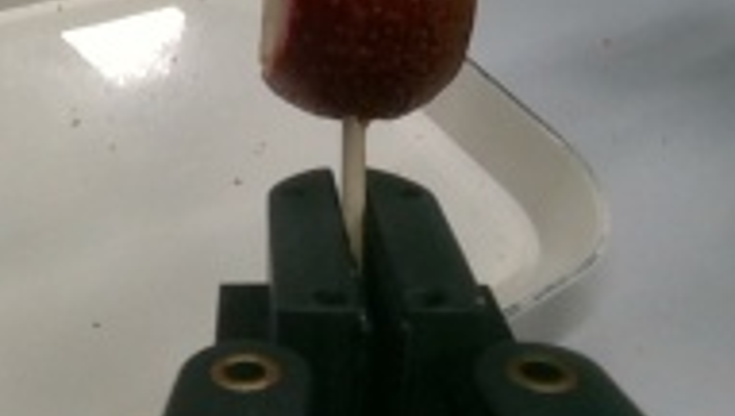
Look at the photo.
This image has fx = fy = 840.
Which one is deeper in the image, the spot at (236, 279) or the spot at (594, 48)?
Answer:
spot at (594, 48)
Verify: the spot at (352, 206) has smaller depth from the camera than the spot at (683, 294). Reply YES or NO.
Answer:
YES
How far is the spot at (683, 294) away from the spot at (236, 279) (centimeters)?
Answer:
10.8
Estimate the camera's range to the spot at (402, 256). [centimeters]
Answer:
8.4
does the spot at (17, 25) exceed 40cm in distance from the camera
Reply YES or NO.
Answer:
NO
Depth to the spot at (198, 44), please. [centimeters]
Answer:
22.0
